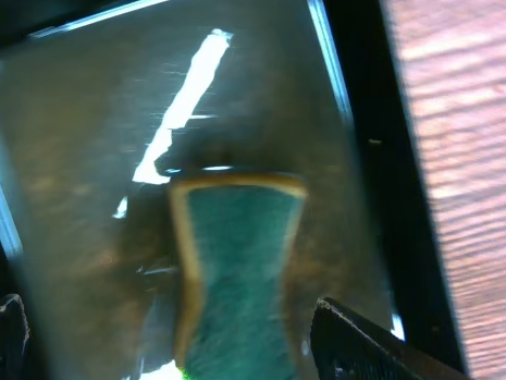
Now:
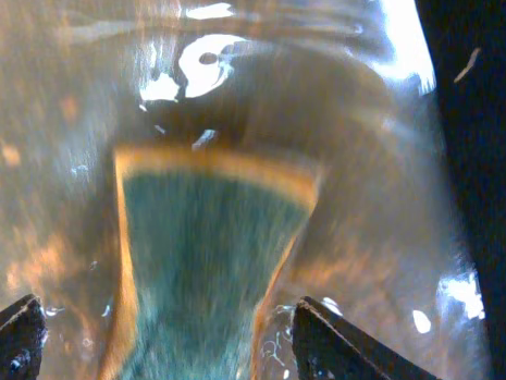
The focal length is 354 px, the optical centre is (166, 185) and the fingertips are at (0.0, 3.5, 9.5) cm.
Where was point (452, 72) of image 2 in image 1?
[364, 136]
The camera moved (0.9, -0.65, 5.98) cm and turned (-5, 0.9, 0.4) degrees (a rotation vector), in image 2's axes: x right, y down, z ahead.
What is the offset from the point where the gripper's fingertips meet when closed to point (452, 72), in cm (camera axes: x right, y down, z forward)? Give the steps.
In image 1: (364, 136)
Lens distortion: small
Corrected for the turn = (364, 136) rotated by (5, -0.9, -0.4) degrees = (359, 103)
Parallax in x = 359 - 452 = -93 px
Pixels from centre = 359 - 166 = 193 px
Depth = (focal length * move right - pixels from centre * move ahead) / parallax = (354 * 0.9 - 193 * 5.98) / (-93) = (318.6 - 1154.14) / (-93) = -835.54 / (-93) = 9.0 cm
Right of the camera = (x - centre x) * depth / focal length = (452 - 166) * 9.0 / 354 = 7.3 cm
Down from the camera = (y - centre y) * depth / focal length = (72 - 185) * 9.0 / 354 = -2.9 cm
Offset = (right, down, depth) - fingertips = (7.3, -2.9, 9.0) - (0.0, 3.5, 9.5) = (7.3, -6.4, -0.5) cm
Between the fingers? no
